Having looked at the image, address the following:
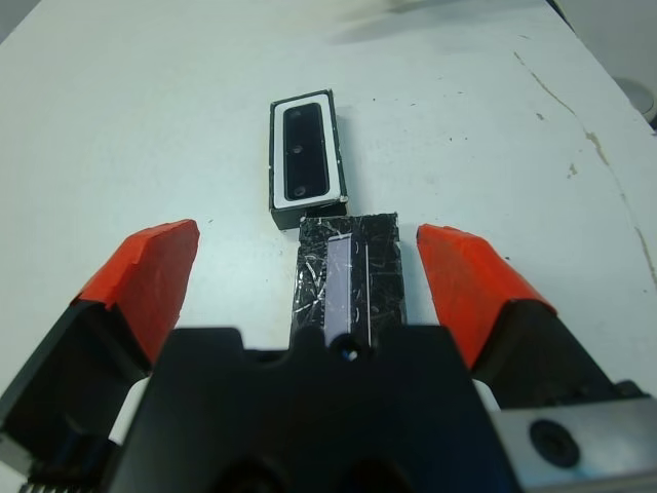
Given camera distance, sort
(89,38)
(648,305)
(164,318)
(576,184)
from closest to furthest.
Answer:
1. (164,318)
2. (648,305)
3. (576,184)
4. (89,38)

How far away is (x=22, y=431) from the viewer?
2.09 inches

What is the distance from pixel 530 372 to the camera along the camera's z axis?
69 mm

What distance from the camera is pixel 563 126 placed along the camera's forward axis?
199mm

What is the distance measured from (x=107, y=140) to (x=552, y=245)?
0.374 meters

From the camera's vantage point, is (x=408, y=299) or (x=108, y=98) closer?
(x=408, y=299)

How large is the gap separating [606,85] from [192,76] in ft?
1.170

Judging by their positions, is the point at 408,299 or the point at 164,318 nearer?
the point at 164,318

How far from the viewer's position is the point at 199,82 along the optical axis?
31.4 cm

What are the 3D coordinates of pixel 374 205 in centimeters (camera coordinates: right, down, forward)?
(4.2, -3.5, 20.2)

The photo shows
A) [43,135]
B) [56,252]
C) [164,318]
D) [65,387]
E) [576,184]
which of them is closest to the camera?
[65,387]

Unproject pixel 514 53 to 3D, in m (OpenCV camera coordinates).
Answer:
(0.161, -0.162, 0.239)

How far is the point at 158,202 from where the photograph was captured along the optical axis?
24.6 cm

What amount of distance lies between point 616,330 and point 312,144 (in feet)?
0.629

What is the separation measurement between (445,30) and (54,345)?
34.9 centimetres

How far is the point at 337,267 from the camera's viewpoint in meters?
0.157

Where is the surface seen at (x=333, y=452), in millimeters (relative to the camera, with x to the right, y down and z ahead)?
(3, 26, 42)

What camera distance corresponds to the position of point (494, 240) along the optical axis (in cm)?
17.4

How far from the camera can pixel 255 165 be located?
24.2 centimetres

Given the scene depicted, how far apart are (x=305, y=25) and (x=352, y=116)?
159 mm

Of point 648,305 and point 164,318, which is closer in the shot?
point 164,318

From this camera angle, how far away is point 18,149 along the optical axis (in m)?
0.336

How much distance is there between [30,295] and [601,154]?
402mm
